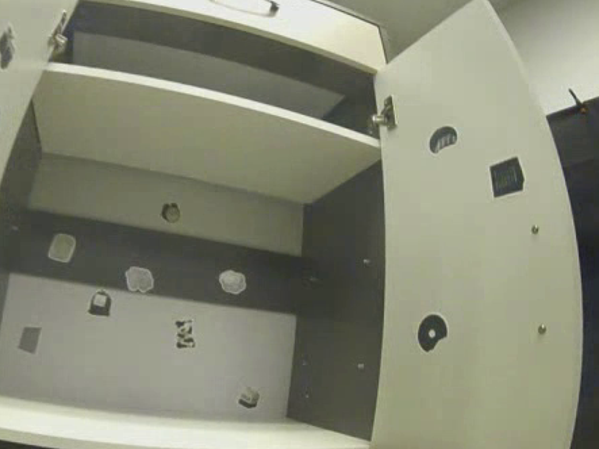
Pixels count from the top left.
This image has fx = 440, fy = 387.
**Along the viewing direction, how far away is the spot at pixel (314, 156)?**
655mm from the camera.

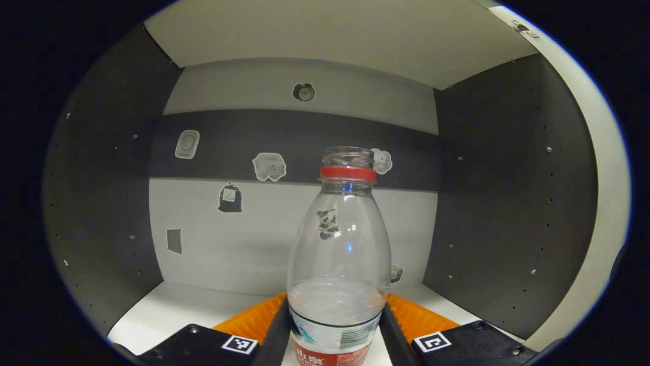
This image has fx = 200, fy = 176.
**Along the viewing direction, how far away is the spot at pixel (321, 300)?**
84mm from the camera.

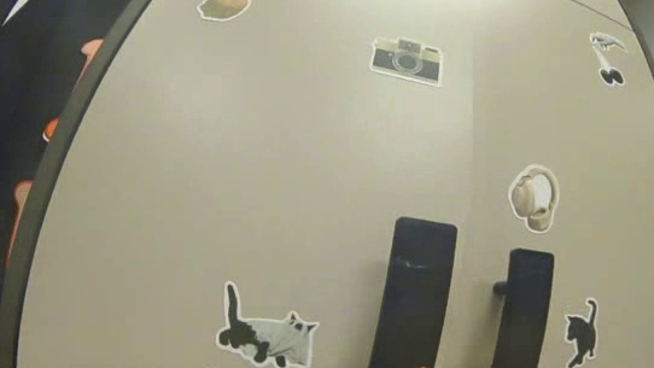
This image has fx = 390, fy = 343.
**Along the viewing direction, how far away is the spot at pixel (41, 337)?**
164mm from the camera.

